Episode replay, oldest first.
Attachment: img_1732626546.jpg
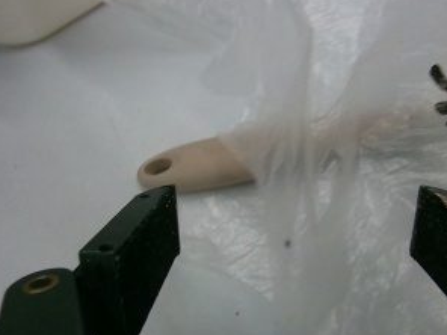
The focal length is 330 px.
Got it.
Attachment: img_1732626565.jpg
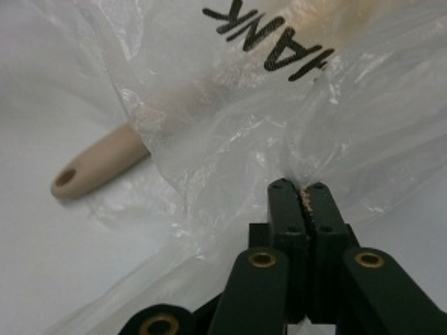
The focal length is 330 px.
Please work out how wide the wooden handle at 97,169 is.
Approximately 2.2 cm.
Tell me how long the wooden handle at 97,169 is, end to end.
Approximately 5.4 cm.
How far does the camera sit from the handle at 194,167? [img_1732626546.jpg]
Approximately 14.4 cm.
